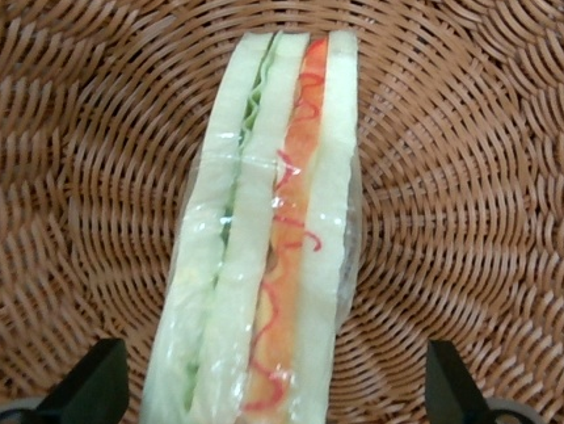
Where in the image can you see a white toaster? Not in frame
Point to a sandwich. x=261, y=269
